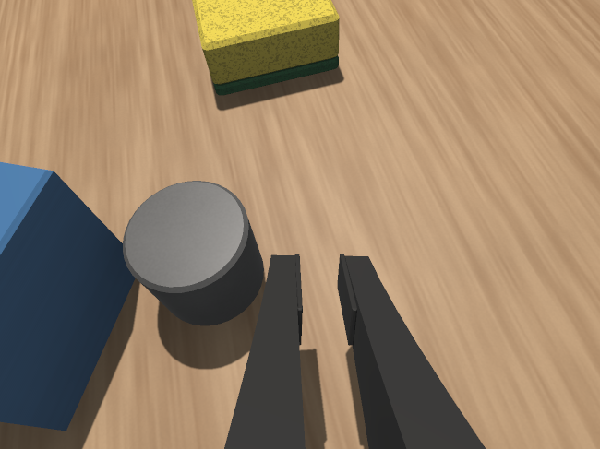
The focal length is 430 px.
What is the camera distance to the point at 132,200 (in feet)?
0.573

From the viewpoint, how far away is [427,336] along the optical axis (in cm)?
13.9

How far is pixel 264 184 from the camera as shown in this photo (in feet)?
0.570

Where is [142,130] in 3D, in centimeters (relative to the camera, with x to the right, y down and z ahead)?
(-7.2, -4.3, 19.4)

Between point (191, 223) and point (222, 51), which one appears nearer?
point (191, 223)

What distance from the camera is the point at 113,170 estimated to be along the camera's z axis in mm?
183

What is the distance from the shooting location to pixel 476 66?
0.199m

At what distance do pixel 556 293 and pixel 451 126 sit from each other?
0.257ft

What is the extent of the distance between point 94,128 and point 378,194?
13.4 centimetres

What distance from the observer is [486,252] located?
15.2cm

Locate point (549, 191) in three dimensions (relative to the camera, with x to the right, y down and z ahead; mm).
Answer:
(95, -13, 163)

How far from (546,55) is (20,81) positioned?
0.260 meters

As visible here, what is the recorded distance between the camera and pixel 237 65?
0.188 m

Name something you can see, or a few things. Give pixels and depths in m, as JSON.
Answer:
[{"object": "sponge", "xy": [263, 27], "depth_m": 0.180}, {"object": "block", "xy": [33, 294], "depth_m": 0.109}, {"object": "cylinder", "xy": [195, 252], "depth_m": 0.122}]

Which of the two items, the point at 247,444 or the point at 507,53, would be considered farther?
the point at 507,53

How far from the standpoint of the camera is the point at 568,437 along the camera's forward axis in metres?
0.123

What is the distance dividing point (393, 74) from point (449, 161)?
55 millimetres
